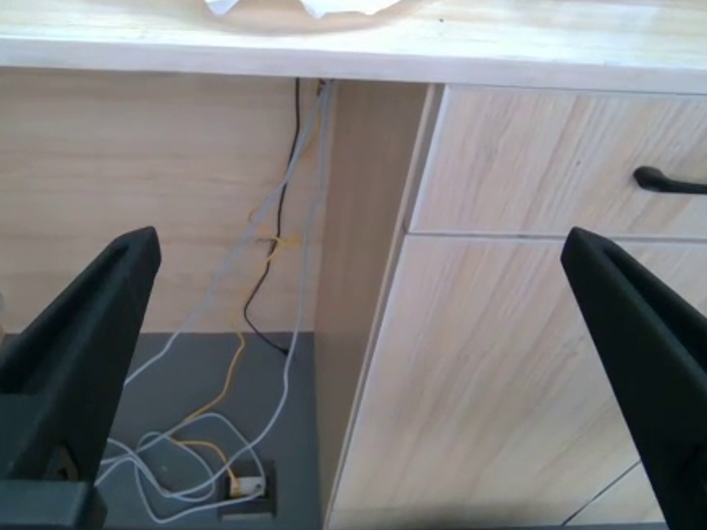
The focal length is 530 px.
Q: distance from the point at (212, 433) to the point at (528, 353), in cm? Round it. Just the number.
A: 78
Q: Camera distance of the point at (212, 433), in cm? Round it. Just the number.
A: 113
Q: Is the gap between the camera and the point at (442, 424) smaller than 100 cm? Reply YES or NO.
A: YES
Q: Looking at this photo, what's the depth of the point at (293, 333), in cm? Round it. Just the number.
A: 130
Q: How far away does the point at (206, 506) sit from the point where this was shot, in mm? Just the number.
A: 1045
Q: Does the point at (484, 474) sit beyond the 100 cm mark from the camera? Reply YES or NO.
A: NO
